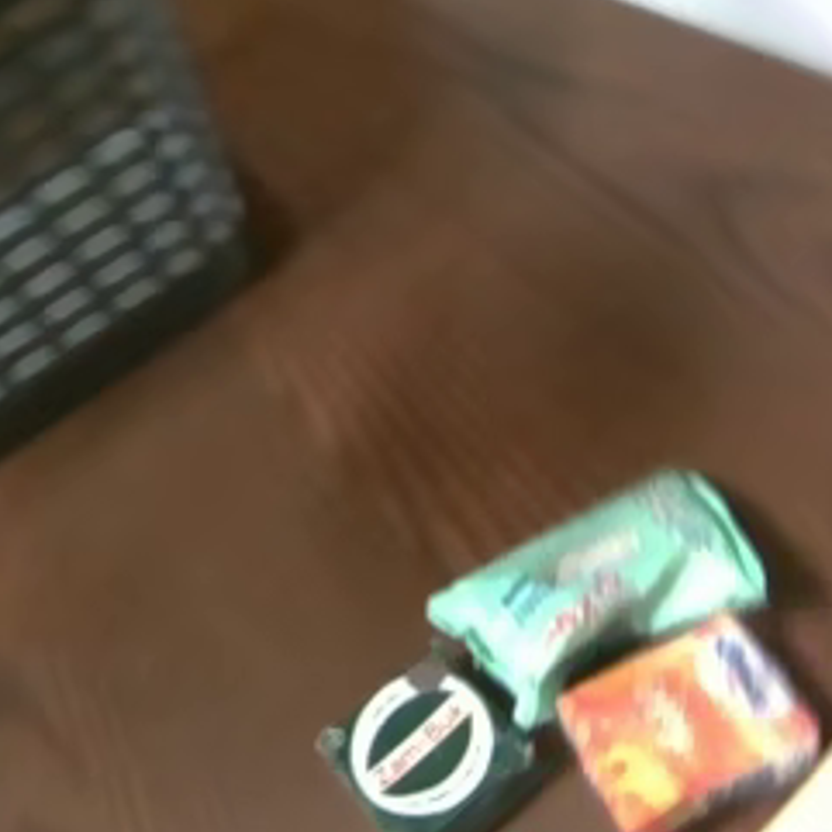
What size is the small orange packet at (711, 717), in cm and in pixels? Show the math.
True size ≈ 7.6 cm
Endpoints: (588, 779), (786, 680)
Apparent size = √((786 - 588)² + (779 - 680)²) = 221 px
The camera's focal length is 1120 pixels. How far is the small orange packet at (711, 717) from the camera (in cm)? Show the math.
Distance = focal length · true size / apparent size = 1120 · 7.6 / 221 = 38.5 cm
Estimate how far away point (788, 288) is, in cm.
53.3
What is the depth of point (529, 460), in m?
0.526
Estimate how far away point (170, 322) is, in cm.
68.3
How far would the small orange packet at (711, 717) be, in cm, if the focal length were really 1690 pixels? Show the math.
Distance = focal length · true size / apparent size = 1690 · 7.6 / 221 = 58.1 cm
